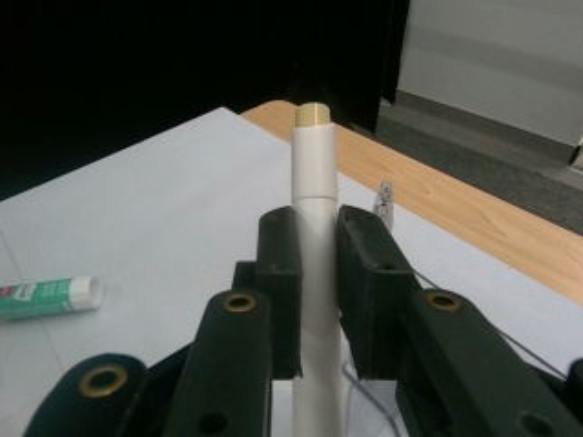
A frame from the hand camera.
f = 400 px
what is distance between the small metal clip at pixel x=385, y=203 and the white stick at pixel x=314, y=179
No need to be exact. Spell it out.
Nine centimetres

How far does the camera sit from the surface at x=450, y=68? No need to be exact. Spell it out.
One hundred fifty-three centimetres

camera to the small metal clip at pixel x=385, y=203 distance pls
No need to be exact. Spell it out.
Eighteen centimetres

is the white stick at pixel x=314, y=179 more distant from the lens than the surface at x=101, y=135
No

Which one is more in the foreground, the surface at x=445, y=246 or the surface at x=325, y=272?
The surface at x=325, y=272

